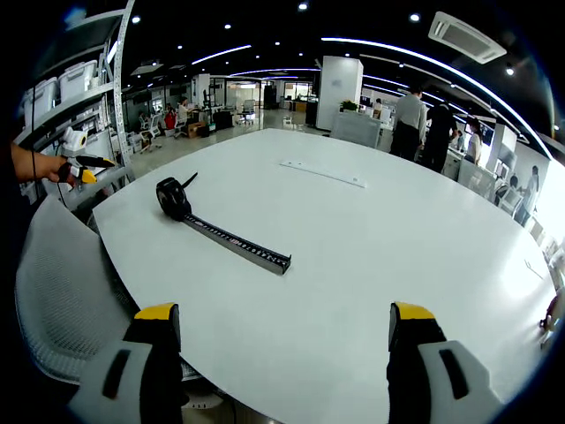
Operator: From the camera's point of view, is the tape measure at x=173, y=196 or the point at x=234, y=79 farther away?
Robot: the point at x=234, y=79
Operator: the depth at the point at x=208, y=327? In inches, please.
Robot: 7.9 in
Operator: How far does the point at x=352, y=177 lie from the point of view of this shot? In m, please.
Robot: 0.601 m
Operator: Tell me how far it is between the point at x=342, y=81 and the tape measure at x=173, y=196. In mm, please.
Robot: 5819 mm
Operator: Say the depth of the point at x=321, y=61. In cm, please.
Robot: 406.1 cm
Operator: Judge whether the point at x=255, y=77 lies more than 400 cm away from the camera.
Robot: yes
